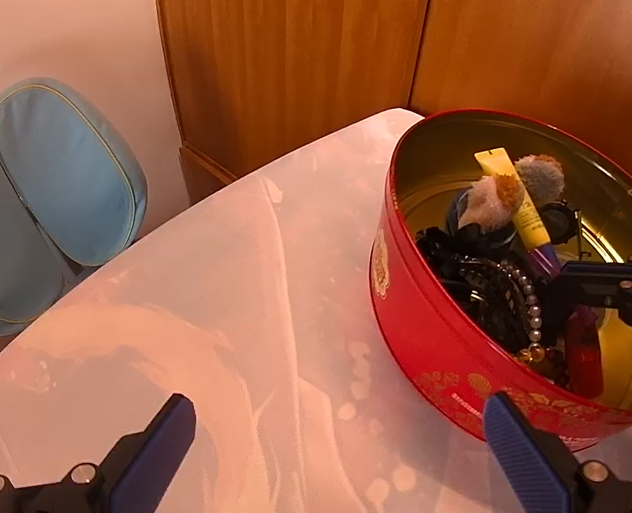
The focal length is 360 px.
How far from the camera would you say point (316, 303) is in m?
0.24

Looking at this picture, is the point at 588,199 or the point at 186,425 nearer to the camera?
the point at 186,425

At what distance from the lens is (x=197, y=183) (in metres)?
1.09

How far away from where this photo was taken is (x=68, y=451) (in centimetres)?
16.6

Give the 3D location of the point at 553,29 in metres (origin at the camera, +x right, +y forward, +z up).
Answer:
(0.237, 0.259, 0.247)

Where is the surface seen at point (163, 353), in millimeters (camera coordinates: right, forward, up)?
(-100, 215, -60)

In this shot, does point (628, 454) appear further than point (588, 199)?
No

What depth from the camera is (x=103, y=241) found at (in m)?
0.61

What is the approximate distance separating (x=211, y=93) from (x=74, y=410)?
30.29 inches

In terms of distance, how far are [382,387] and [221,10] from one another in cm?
71.6

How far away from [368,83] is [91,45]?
2.352ft

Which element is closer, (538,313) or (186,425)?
(186,425)

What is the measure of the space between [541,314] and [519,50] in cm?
30.3

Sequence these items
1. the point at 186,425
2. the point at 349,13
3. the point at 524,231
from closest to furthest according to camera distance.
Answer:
1. the point at 186,425
2. the point at 524,231
3. the point at 349,13

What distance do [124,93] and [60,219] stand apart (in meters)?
0.48

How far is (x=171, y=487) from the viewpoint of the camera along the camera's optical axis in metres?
0.16

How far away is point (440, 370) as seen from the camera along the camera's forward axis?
0.17m

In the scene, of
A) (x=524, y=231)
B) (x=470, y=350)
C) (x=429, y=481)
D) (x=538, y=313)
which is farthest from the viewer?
(x=524, y=231)

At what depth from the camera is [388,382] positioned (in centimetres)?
20.5

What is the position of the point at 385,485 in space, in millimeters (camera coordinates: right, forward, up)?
(37, 165, -123)

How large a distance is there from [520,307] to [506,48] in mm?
306

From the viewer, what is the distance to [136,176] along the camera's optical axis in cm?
58.4

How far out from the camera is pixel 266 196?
0.31 meters
